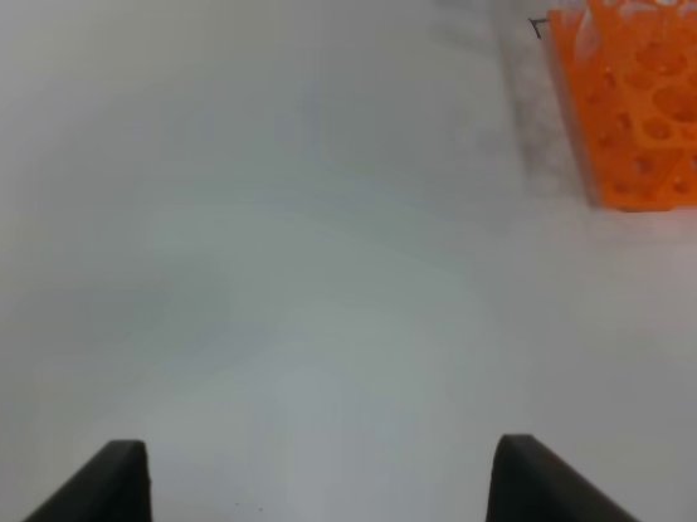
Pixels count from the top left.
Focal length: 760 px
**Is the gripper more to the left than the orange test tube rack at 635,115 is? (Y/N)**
Y

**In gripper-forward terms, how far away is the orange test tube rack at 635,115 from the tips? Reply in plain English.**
Along where the gripper points, the separation between its tips and the orange test tube rack at 635,115 is 0.336m.

